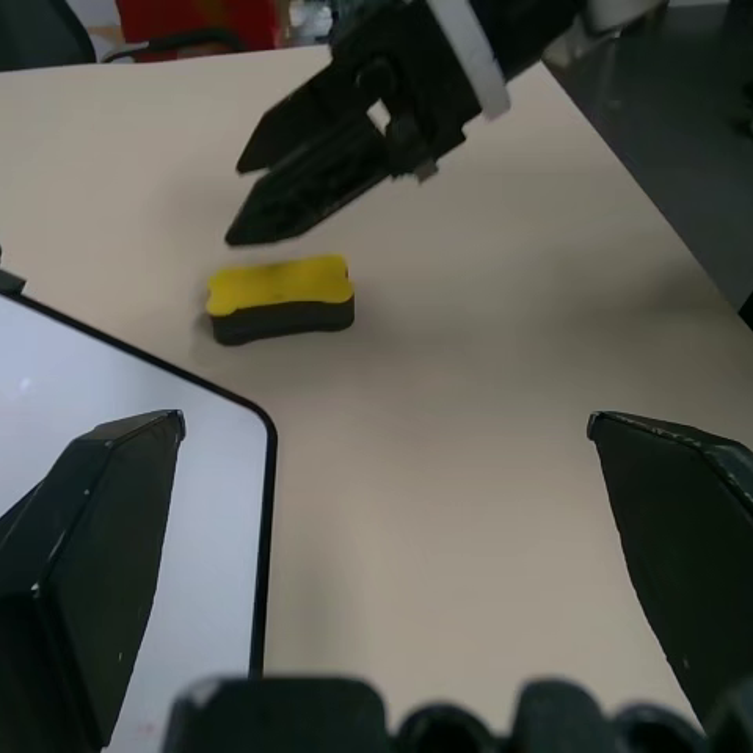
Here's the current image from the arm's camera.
Looking at this picture, how long is the eraser @ <280, 300>?
67mm
